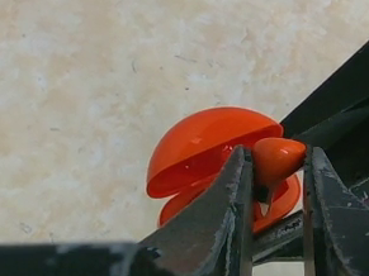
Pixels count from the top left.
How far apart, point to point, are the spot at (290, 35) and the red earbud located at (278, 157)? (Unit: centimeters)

Roughly 47.4 cm.

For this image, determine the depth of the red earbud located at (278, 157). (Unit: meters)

Close to 0.136 m.

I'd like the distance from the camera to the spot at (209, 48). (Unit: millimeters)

Approximately 548 mm.

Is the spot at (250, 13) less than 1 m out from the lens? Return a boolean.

True

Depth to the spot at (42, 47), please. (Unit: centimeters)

Maybe 50.9 cm.

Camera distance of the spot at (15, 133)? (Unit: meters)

The spot at (15, 133) sits about 0.460 m away.

